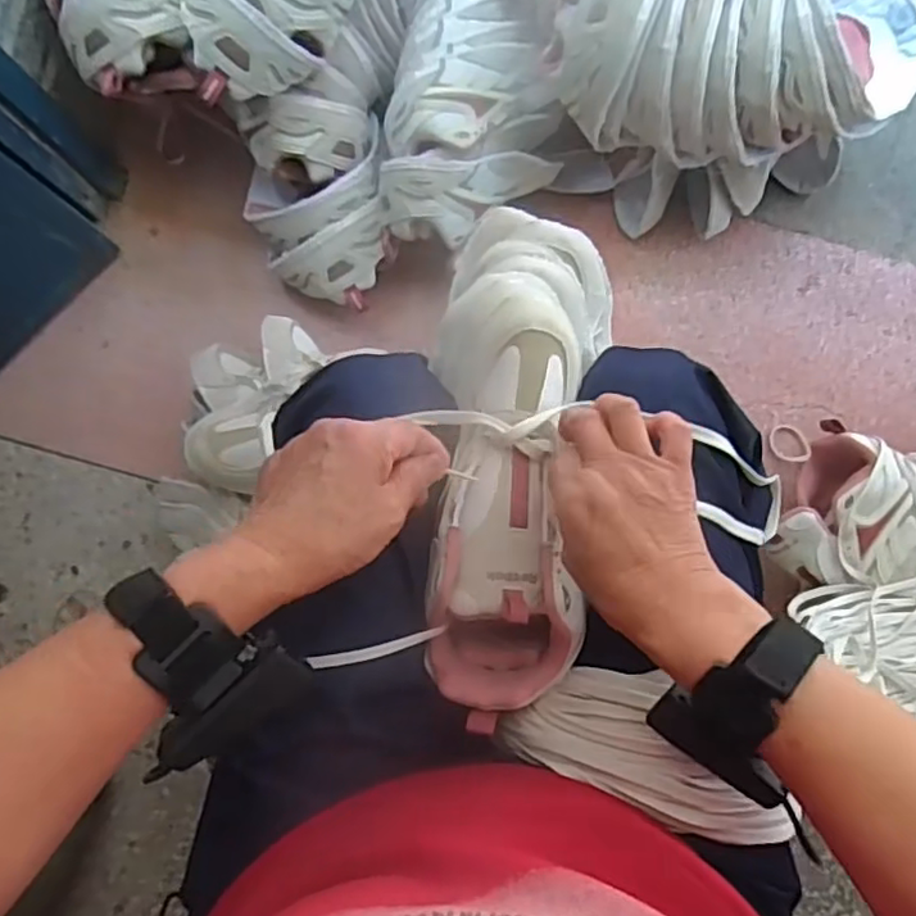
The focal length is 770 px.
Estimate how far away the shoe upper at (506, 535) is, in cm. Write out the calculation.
Opposite edges: (506, 293), (506, 713)
Real span ~ 24.7 cm
Apparent span = 713 - 293 = 420 px
Distance from the camera = focal length * real span / apparent span = 770 * 24.7 / 420 = 45.3 cm
